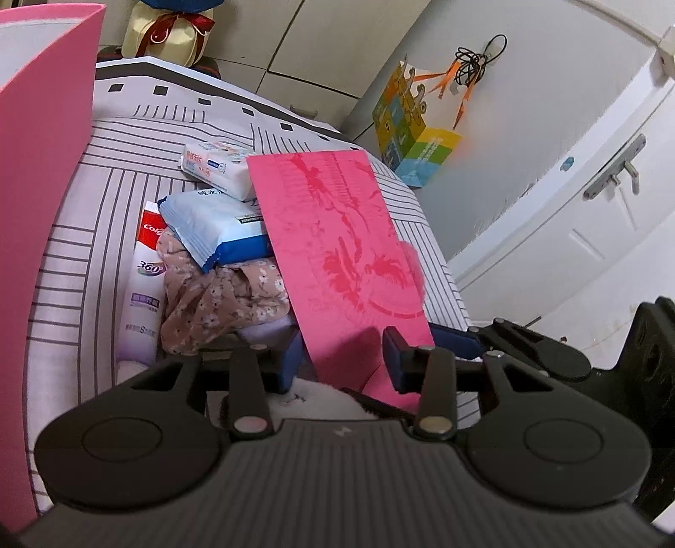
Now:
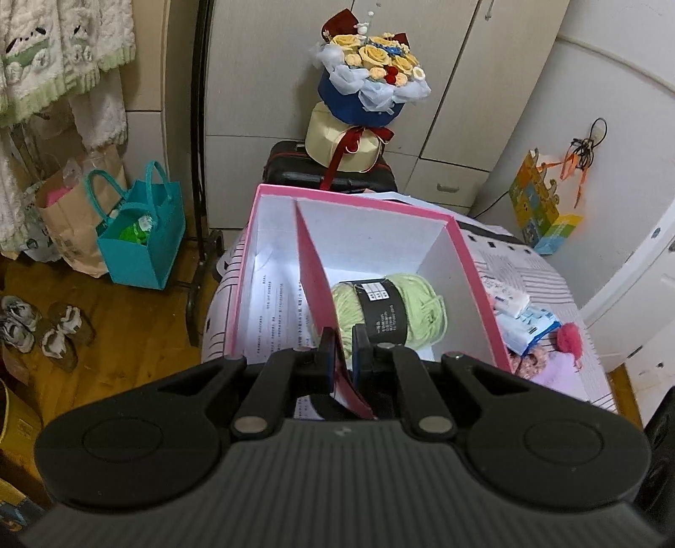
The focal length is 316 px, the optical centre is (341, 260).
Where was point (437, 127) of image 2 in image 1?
[292, 35]
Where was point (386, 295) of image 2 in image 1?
out of view
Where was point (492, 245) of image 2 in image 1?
[287, 127]
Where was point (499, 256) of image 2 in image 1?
[291, 138]
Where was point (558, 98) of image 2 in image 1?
[452, 18]
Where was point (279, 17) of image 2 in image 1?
out of view
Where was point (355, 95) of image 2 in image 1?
out of view
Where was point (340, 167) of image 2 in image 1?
hidden
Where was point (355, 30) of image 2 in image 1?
out of view
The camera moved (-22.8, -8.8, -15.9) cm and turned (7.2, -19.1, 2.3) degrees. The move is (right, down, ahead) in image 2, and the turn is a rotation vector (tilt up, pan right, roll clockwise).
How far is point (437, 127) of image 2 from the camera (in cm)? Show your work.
Same point in image 1: (292, 35)
Lens distortion: too large to triangulate
Depth by eye ≈ 94.9 cm
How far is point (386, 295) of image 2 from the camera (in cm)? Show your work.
Same point in image 1: out of view, so can't triangulate
Depth by eye ≈ 27.6 cm
